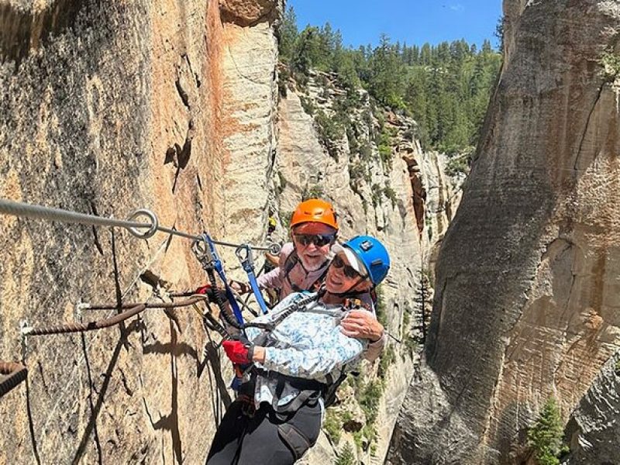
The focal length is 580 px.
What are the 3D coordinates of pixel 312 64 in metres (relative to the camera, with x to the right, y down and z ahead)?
(0.14, -8.95, 30.91)

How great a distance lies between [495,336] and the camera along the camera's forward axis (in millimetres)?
9109

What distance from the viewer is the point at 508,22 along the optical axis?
12156 mm

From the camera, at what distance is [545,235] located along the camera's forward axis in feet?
28.7

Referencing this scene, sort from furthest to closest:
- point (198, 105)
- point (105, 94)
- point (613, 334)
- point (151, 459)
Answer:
1. point (613, 334)
2. point (198, 105)
3. point (151, 459)
4. point (105, 94)

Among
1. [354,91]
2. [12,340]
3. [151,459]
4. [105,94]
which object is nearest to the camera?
[12,340]

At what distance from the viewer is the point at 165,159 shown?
364 cm

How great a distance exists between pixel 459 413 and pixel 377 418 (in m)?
12.4

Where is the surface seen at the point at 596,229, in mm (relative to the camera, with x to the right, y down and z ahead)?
(4171, -51, 8438)

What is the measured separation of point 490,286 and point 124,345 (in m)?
7.49

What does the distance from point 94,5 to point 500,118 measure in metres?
8.11

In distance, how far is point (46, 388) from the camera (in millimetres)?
2113

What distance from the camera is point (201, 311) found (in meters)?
3.61

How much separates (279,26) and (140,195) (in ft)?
15.5

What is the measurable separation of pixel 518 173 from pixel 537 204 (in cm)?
59

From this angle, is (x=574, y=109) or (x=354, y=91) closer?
(x=574, y=109)

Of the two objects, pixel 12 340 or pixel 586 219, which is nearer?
pixel 12 340

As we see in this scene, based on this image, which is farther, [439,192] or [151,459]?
[439,192]

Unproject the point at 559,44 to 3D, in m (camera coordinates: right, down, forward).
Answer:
(3.78, -2.85, 8.78)

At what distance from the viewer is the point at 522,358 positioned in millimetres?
8906

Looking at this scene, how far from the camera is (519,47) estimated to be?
9.19 meters

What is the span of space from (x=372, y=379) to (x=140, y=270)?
795 inches

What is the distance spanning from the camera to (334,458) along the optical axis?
15.6 m
